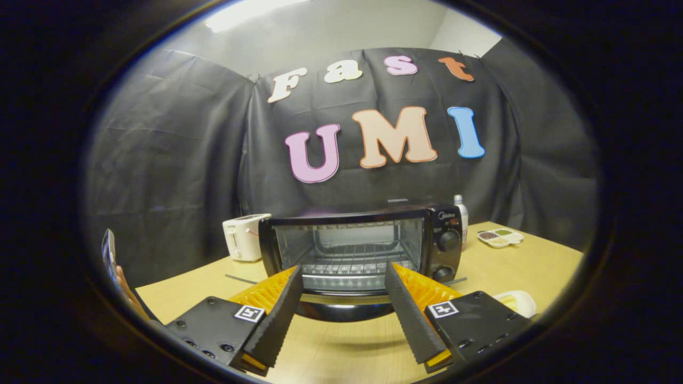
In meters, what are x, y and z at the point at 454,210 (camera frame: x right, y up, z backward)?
(0.165, -0.021, -0.228)

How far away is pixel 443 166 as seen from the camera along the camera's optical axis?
65.9 centimetres

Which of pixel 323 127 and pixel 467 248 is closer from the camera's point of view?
pixel 467 248

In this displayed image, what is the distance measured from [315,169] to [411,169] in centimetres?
42.7

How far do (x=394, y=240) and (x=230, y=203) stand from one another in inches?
33.67

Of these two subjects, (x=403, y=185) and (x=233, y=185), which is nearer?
(x=403, y=185)

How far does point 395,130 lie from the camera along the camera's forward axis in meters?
0.686

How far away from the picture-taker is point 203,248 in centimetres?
60.6

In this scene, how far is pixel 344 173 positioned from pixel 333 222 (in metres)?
0.527

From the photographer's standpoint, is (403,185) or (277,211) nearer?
(403,185)

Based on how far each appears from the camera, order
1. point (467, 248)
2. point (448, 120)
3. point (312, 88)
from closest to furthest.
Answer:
point (467, 248)
point (448, 120)
point (312, 88)

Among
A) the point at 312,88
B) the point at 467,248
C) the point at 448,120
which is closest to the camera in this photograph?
the point at 467,248

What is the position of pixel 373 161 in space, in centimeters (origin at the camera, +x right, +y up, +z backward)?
(11.5, 18.4, -72.0)

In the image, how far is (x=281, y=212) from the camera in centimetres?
85.0

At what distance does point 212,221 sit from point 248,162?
0.432 metres

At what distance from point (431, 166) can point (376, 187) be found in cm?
26.4

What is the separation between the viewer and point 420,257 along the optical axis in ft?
0.816

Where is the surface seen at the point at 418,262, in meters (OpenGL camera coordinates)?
(0.124, -0.126, -0.266)

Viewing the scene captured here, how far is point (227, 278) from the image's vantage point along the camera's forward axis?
38.5 cm

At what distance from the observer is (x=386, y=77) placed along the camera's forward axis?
0.677 metres

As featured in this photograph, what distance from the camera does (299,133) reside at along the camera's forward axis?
807 mm

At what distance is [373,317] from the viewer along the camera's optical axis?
233 millimetres

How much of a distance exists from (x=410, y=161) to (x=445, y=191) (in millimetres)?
216
